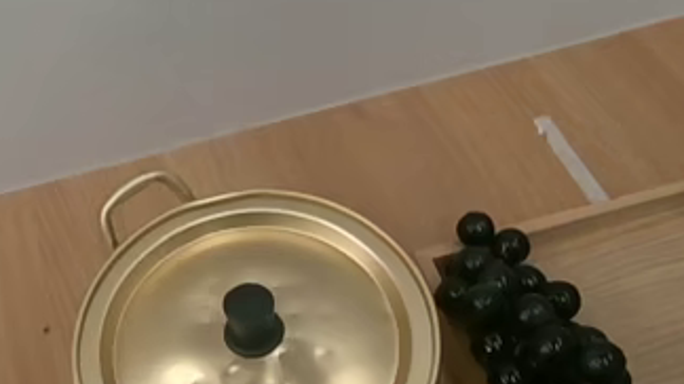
For the small black knob, the width is 0.025 m.
Relative to the camera, the small black knob sits at a depth of 0.347 m.
